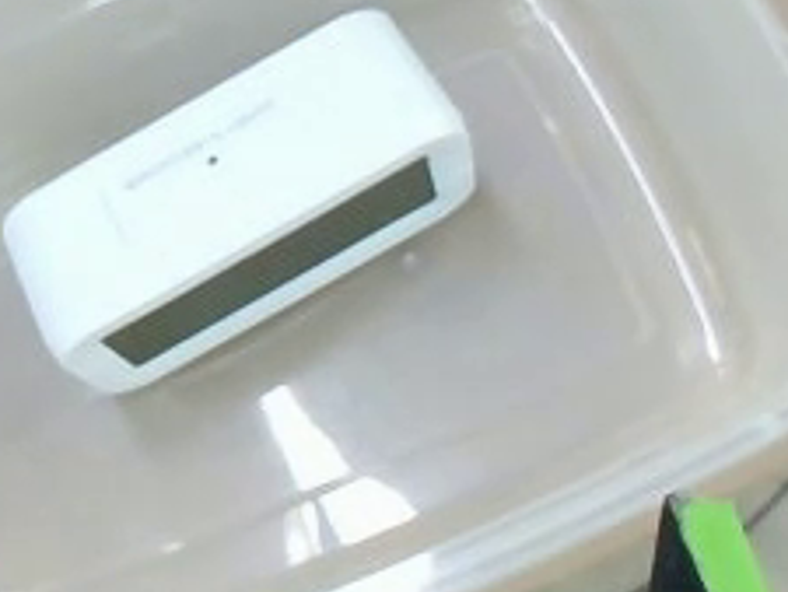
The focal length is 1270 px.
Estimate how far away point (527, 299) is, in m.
0.397
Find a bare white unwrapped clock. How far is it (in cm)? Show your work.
Location: (236, 197)
Edges: (36, 321), (443, 88)
Size in pixels = sqrt((443 - 36)**2 + (321 - 88)**2) = 469 px
True size ~ 13.3 cm
Distance from the camera = focal length * true size / size in pixels = 1270 * 13.3 / 469 = 36.0 cm
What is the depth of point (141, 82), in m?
0.429
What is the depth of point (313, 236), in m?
0.364
